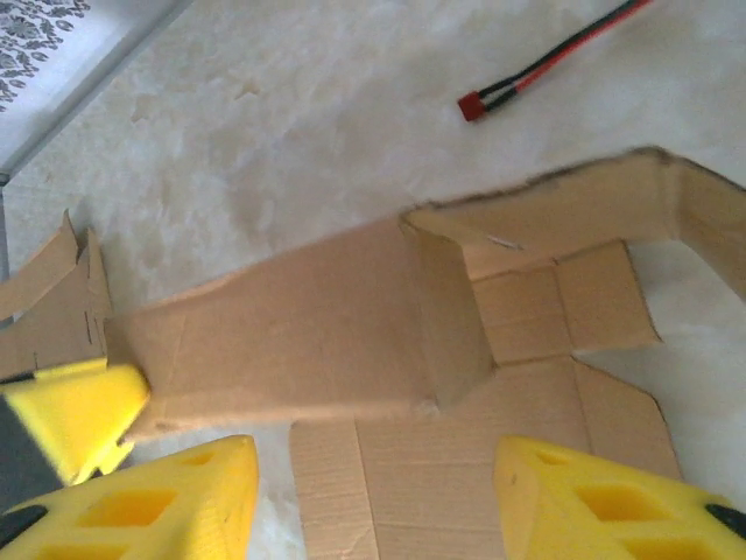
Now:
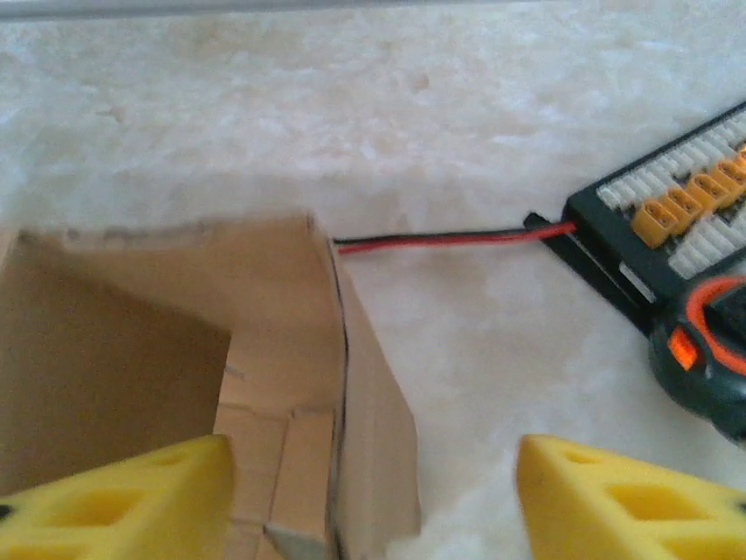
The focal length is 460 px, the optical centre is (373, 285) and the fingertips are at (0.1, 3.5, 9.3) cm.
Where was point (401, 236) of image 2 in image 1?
[577, 35]
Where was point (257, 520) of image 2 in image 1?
[563, 353]
